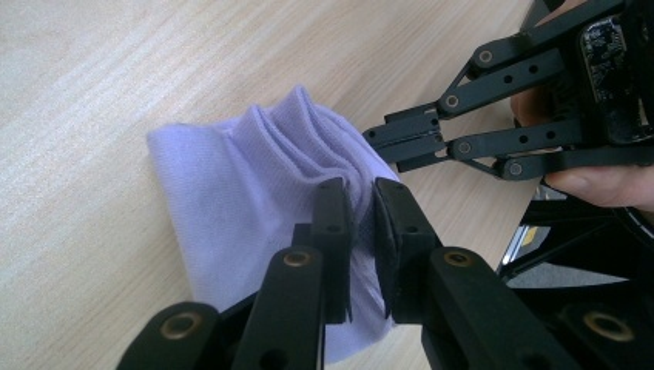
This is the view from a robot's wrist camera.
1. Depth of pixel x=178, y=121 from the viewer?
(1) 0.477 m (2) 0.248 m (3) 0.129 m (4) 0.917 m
3
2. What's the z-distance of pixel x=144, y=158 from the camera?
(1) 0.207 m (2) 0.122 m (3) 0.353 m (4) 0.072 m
2
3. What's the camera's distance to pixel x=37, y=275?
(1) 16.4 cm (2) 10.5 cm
2
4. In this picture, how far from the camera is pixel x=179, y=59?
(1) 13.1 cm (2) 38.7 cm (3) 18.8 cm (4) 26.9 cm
1
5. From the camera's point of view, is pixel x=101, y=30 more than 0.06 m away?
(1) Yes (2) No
1
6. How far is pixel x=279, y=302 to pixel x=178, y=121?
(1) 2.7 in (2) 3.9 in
2
